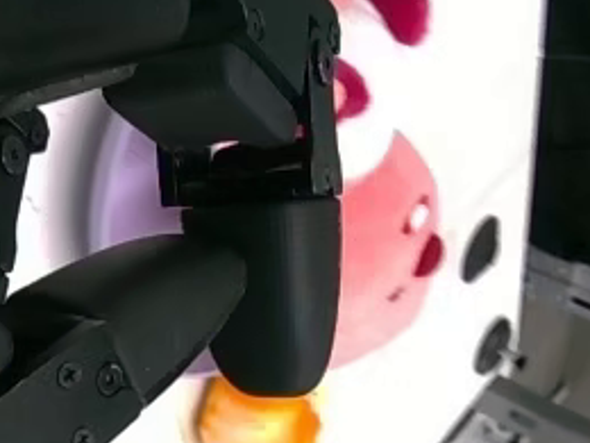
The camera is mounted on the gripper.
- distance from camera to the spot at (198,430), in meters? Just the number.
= 0.502
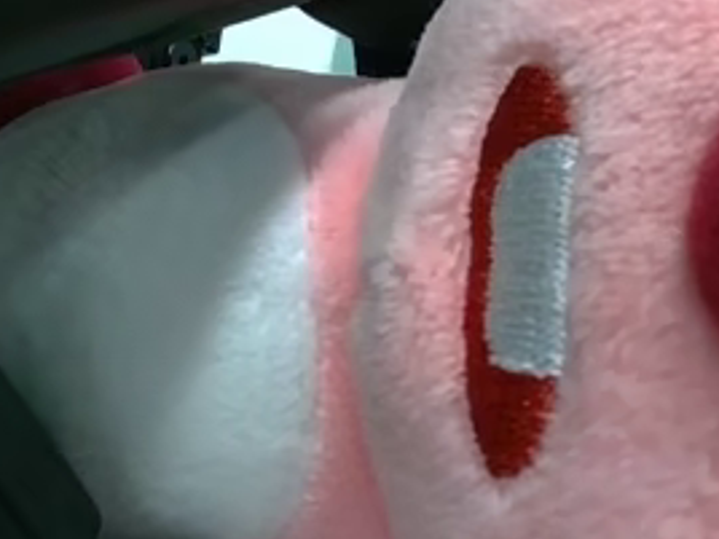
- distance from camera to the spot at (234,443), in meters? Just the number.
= 0.089
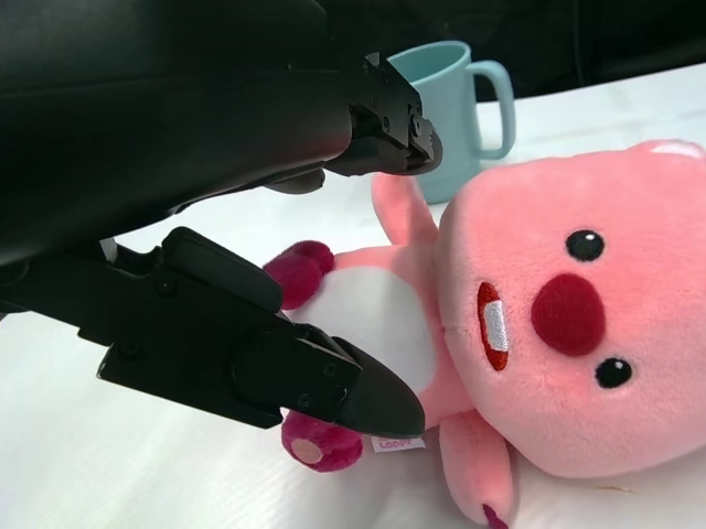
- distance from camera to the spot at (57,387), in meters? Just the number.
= 0.328
